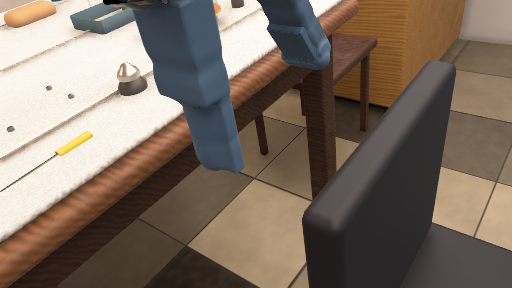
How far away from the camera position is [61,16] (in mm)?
1281

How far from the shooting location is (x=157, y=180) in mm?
705

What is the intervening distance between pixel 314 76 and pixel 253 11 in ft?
0.821

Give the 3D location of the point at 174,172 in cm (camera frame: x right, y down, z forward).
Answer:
(-14.7, 5.1, 73.3)

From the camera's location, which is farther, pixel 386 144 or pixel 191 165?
pixel 191 165

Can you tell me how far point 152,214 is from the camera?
1.659m

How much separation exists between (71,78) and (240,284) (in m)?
0.832

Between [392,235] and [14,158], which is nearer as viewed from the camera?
[392,235]

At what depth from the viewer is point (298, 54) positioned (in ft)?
0.943

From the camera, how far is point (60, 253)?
1.934 feet

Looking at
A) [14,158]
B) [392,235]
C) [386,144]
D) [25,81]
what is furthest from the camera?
[25,81]

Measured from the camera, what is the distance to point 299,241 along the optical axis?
144.2 cm

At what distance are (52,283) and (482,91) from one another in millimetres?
2084

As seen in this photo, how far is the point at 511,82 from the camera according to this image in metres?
2.064

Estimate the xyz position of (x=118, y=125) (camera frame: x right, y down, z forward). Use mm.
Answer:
(-231, -31, 685)

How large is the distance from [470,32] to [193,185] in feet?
6.333

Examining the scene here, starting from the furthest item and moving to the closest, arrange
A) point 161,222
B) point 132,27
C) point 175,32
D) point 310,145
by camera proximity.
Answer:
point 161,222, point 310,145, point 132,27, point 175,32

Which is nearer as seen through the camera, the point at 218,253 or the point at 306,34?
the point at 306,34

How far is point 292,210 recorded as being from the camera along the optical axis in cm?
156.7

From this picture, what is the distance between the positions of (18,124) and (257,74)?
45.1cm

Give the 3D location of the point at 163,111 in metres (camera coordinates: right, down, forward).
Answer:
(-0.159, -0.056, 0.702)

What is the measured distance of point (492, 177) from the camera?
155.8 cm

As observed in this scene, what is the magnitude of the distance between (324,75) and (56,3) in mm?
983
